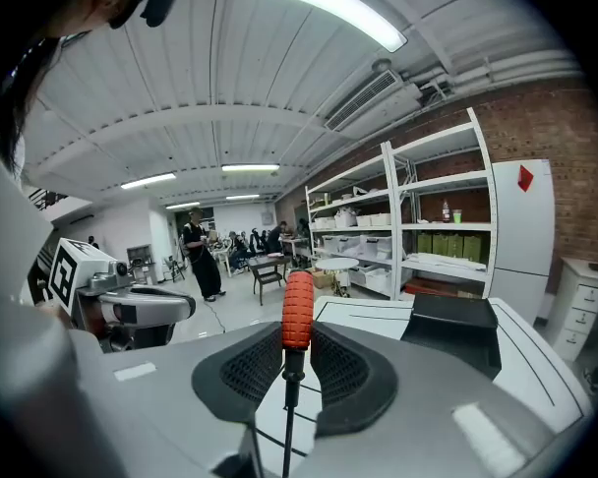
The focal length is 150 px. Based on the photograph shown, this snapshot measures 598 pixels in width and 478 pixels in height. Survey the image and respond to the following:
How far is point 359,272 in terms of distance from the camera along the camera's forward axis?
2.076 m

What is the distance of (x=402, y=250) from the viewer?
1599 millimetres

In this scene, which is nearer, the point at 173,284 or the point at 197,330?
the point at 197,330

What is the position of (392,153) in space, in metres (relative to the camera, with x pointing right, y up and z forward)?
(1.075, 0.990, 1.441)

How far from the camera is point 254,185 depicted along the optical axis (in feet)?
17.620

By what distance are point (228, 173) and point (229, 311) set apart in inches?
144.13

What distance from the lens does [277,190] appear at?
584.0 cm

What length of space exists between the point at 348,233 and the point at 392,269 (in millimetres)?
1231

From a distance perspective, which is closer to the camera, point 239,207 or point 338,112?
point 338,112

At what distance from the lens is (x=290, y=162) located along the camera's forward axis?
12.911 feet

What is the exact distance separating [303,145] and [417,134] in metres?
2.248

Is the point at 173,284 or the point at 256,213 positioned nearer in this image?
the point at 173,284

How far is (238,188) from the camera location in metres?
5.376

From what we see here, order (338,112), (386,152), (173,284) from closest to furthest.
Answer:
(386,152) → (338,112) → (173,284)

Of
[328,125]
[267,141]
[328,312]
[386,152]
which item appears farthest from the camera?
[267,141]

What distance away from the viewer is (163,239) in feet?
14.437

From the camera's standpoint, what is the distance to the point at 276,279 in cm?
239.9

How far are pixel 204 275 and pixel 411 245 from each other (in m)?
3.390

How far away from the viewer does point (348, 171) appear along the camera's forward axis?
7.025ft

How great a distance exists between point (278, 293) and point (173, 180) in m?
4.151

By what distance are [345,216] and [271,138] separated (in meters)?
2.101

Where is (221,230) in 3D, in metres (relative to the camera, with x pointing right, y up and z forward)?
(-3.065, 0.357, 5.531)

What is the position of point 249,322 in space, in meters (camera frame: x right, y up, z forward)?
(-0.661, -1.100, 1.753)
